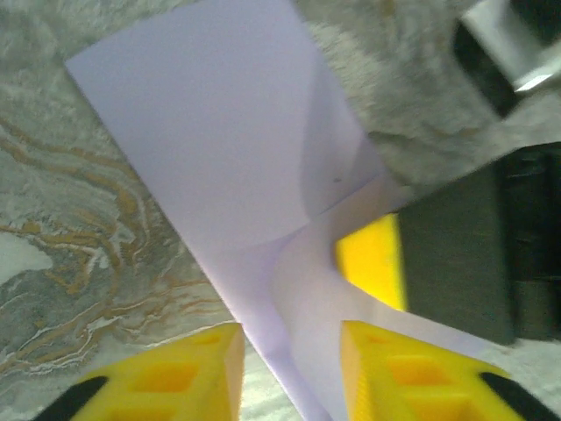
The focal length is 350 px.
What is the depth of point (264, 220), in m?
0.146
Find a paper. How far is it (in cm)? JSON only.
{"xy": [216, 96], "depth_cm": 14.2}
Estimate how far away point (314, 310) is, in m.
0.152
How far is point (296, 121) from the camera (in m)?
0.154
